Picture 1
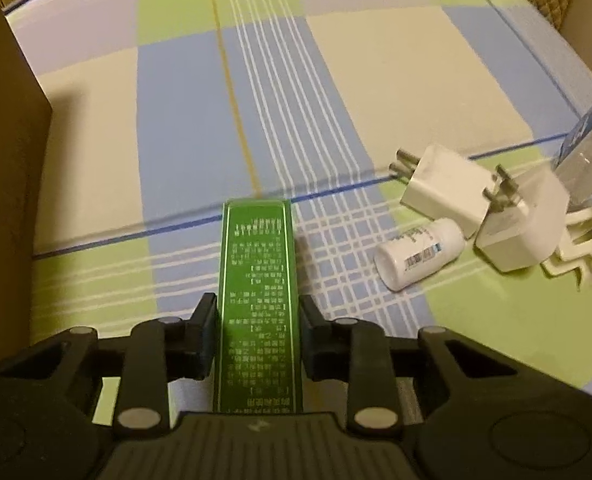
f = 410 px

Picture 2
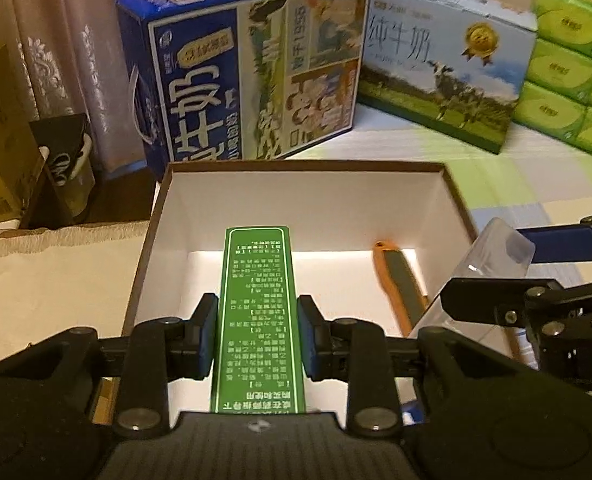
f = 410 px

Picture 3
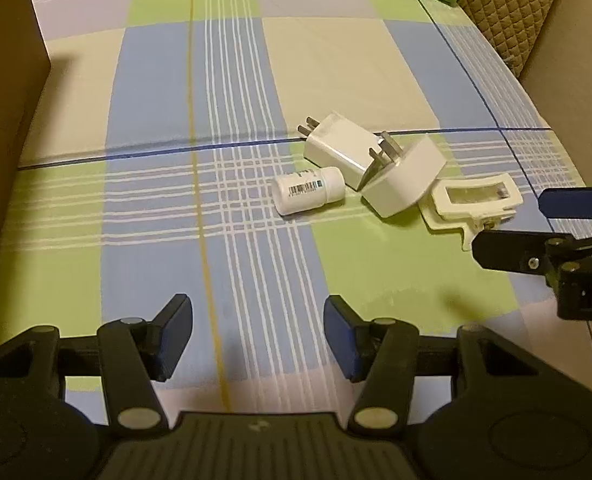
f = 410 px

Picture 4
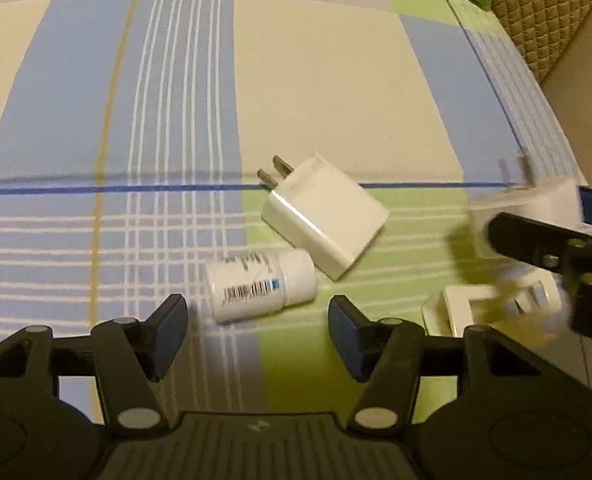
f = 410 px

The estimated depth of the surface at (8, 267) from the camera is sixteen centimetres.
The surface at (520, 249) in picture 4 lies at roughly fifteen centimetres from the camera.
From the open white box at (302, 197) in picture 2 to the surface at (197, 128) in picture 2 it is fourteen centimetres.
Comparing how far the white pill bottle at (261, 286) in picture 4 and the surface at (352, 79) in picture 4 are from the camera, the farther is the surface at (352, 79) in picture 4.
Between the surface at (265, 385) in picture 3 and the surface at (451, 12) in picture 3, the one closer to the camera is the surface at (265, 385) in picture 3.
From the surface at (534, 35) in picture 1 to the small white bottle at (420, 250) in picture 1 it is thirty-two centimetres.
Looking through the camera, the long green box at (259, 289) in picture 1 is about fifteen centimetres away.
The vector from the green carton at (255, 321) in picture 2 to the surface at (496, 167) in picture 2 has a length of fifty-one centimetres.
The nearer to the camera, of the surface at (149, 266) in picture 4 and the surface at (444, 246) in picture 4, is the surface at (149, 266) in picture 4.
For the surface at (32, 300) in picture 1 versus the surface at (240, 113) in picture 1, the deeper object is the surface at (240, 113) in picture 1.
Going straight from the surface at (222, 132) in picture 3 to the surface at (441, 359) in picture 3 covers twenty-six centimetres.
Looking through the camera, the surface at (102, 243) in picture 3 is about twenty-five centimetres away.
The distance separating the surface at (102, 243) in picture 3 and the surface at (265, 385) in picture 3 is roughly fourteen centimetres.
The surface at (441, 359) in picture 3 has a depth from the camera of nine centimetres.
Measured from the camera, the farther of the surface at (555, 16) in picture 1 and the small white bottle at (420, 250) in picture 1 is the surface at (555, 16) in picture 1.
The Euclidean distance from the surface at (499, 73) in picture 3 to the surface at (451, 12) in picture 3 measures twelve centimetres.
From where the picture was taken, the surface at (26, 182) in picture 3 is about twenty-six centimetres away.
